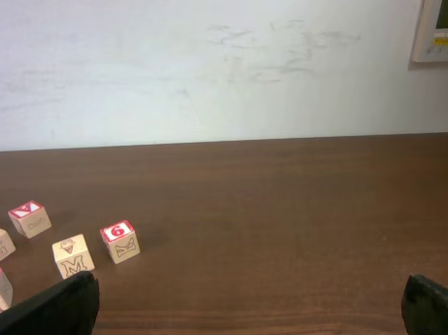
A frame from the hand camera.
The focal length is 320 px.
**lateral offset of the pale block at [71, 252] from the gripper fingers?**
Best guess: 18.1 centimeters left.

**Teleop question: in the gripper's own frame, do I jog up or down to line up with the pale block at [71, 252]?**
Move down.

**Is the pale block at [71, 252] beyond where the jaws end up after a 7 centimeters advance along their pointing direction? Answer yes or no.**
Yes

